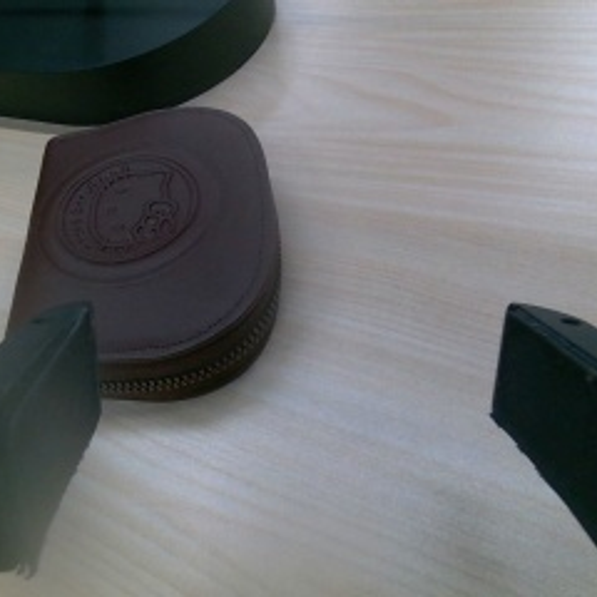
the brown zip pouch at <150, 242> z-depth: 16.9 cm
true width of the brown zip pouch at <150, 242>: 8.4 cm
